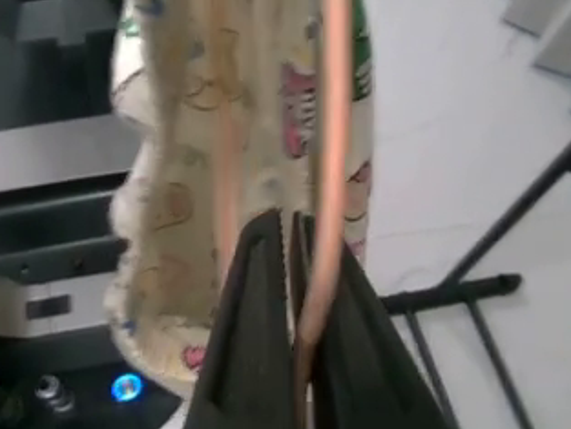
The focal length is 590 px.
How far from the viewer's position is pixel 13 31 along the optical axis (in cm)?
42.4

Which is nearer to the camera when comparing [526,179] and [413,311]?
[413,311]

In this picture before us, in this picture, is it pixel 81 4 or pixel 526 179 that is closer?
pixel 81 4

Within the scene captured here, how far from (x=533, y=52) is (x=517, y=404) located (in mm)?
1028

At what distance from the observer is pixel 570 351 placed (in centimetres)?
124.2

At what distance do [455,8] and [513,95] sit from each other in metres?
0.343

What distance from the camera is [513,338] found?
1.234 m

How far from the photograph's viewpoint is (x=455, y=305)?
1243 mm

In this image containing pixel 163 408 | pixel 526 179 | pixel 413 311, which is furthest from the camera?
pixel 526 179

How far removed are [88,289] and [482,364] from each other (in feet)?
3.315

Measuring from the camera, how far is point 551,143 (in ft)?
5.087

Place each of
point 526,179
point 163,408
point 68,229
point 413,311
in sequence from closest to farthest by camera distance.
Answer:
point 163,408, point 68,229, point 413,311, point 526,179

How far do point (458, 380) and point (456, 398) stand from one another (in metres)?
0.038

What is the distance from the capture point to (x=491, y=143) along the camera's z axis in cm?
151.3

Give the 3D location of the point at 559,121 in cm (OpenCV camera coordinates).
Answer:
(70.6, -23.8, 159.3)

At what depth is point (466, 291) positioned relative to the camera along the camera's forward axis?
1234 mm

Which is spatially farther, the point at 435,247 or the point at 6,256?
the point at 435,247

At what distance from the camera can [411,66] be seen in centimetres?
161.7

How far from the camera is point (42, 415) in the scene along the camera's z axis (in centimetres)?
31.6

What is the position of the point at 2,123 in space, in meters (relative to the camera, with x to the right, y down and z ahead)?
(-0.191, -0.062, 0.387)

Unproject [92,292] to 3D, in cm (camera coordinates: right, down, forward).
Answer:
(-11.8, 4.8, 35.0)

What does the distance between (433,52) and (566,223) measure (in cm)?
58.0

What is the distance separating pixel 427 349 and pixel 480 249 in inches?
9.83
